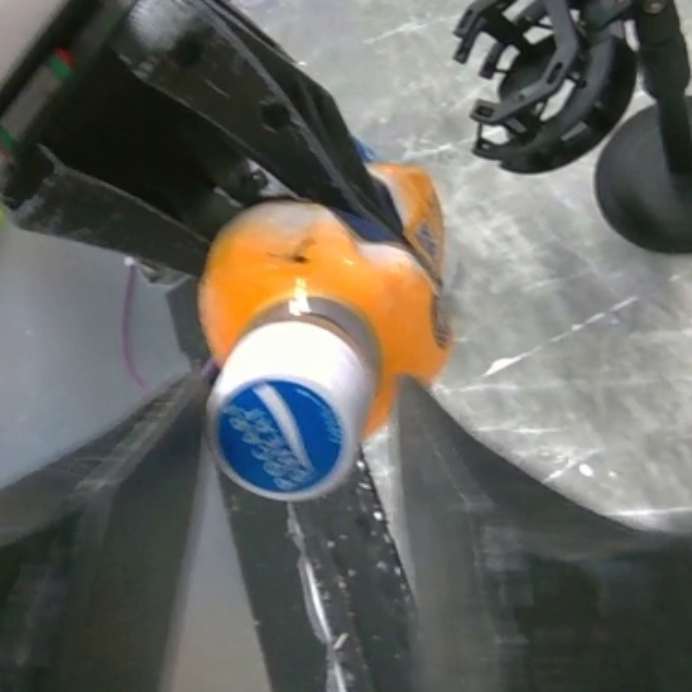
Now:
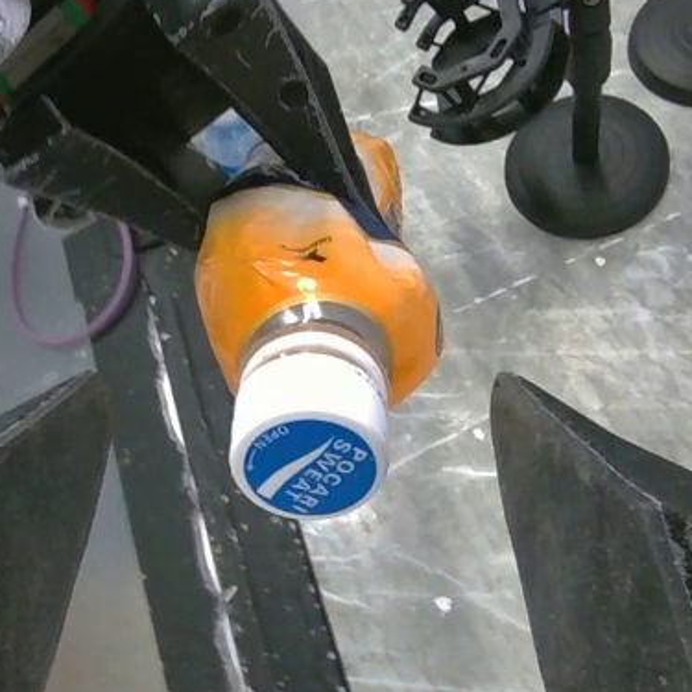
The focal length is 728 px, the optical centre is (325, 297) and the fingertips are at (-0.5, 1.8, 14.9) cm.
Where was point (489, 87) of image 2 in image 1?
[551, 113]
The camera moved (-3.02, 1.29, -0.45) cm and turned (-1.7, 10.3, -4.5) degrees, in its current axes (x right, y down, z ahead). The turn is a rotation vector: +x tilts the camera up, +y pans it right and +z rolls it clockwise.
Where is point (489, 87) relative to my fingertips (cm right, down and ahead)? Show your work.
Match in image 1: (551, 113)
Lens distortion: small
Without the rotation = (551, 113) rotated by (1.7, -10.3, 4.5) degrees = (429, 110)
Shift in x = 429 - 489 = -60 px
Pixels from centre = 429 - 325 = 104 px
Depth = (focal length × move right - pixels from centre × move ahead) / shift = (728 × (-3.02) - 104 × (-0.45)) / (-60) = (-2198.56 - (-46.8)) / (-60) = -2151.76 / (-60) = 35.9 cm
Right of the camera = (x - centre x) × depth / focal length = (489 - 325) × 35.9 / 728 = 8.1 cm
Down from the camera = (y - centre y) × depth / focal length = (87 - 297) × 35.9 / 728 = -10.4 cm
From the fingertips = (right, down, depth) - fingertips = (8.1, -10.4, 35.9) - (-0.5, 1.8, 14.9) = (8.6, -12.2, 21.0) cm
Between the fingers? no
